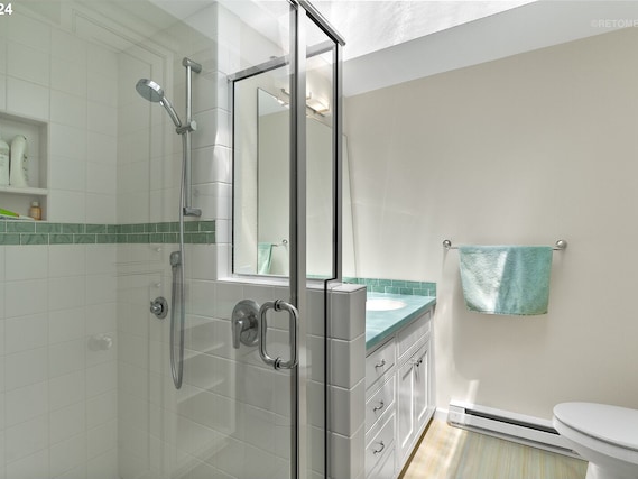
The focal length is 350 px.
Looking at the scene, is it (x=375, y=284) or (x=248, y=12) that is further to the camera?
(x=375, y=284)

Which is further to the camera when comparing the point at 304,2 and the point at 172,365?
the point at 304,2

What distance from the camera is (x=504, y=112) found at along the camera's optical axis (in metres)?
1.98

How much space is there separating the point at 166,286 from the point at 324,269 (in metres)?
0.58

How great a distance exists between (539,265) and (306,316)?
4.42ft

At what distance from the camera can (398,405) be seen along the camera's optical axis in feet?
5.20

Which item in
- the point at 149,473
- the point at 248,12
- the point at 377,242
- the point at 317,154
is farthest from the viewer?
the point at 377,242

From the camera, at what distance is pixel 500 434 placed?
196 cm

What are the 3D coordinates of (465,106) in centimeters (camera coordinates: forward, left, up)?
(209, -87, 79)

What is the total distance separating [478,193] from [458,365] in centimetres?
102

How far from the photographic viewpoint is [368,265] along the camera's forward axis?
238 centimetres

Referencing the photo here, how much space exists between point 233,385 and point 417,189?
5.46ft

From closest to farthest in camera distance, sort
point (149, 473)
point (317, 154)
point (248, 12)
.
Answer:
1. point (149, 473)
2. point (248, 12)
3. point (317, 154)

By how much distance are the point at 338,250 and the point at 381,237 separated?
1053mm

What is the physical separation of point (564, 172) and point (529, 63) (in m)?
0.63

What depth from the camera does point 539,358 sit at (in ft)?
6.27

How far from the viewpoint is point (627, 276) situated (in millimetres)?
1703

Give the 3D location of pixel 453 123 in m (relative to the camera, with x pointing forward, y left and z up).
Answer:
(2.12, -0.81, 0.70)

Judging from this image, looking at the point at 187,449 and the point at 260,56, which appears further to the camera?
the point at 260,56

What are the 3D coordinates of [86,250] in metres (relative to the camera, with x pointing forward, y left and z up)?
(0.68, 0.44, -0.02)

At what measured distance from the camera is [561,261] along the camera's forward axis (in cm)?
185

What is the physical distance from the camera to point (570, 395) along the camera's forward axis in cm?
184

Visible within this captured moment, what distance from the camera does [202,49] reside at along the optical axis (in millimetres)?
888
